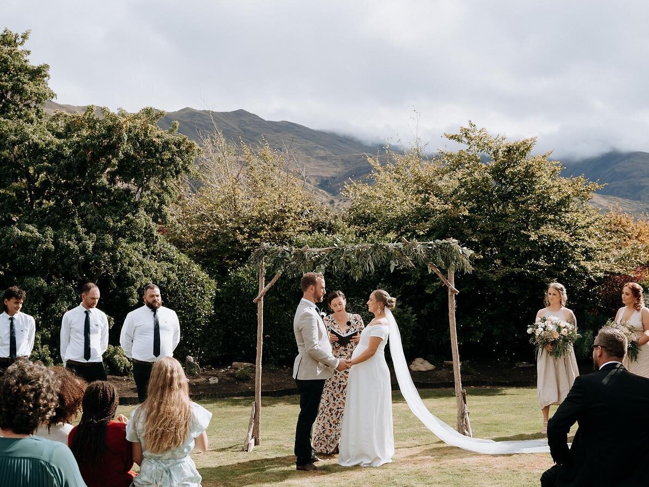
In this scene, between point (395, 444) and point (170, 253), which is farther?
point (170, 253)

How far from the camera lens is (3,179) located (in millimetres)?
13701

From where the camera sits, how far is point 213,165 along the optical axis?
1207 inches

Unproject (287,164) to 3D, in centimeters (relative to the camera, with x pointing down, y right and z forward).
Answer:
(-398, -188, 3196)

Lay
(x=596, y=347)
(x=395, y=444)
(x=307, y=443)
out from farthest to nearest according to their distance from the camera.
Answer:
(x=395, y=444), (x=307, y=443), (x=596, y=347)

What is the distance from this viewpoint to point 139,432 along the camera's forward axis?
167 inches

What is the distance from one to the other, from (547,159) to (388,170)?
13.4 m

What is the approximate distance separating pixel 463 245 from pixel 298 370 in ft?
34.6

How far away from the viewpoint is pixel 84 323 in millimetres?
9136

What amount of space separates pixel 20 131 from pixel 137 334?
685cm

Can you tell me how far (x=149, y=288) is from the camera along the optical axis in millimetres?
9378

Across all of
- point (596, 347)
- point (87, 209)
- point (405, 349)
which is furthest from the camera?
point (405, 349)

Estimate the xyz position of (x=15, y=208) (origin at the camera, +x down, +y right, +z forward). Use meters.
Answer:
(-0.75, -6.64, 13.81)

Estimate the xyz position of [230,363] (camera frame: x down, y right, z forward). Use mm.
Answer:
(3069, -2390, 16218)

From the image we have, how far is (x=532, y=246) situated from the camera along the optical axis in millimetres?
15823

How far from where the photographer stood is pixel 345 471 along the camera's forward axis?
726 cm

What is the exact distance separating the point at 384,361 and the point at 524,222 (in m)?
9.88

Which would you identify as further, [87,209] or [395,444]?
[87,209]

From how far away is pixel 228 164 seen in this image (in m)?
31.3

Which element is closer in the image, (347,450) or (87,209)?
(347,450)

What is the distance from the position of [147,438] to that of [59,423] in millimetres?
688

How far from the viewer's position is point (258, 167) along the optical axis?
91.3 ft

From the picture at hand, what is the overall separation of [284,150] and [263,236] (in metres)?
17.7
